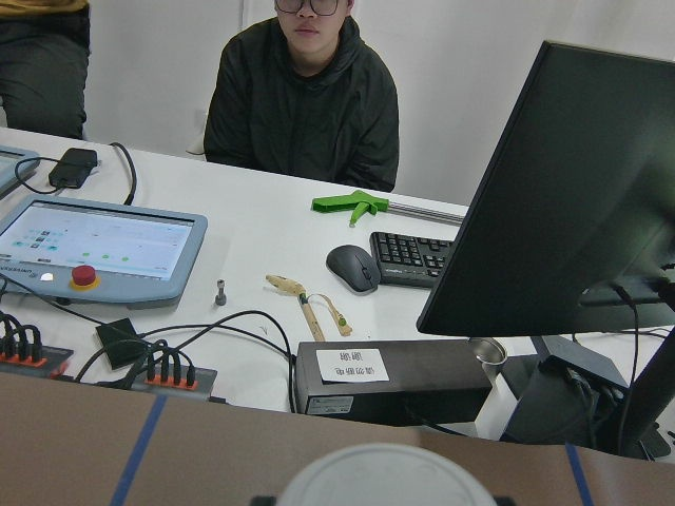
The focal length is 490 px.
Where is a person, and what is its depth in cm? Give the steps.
Location: (306, 95)
Edge pixels: (218, 71), (396, 100)
Size in the image = sqrt((396 - 218)^2 + (100 - 71)^2) = 180 px
Physical size ≈ 40.9 cm
Depth = focal length * physical size / size in the image = 490 * 40.9 / 180 = 111.3 cm
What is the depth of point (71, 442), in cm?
40.4
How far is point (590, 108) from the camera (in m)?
0.385
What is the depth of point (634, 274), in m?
0.535
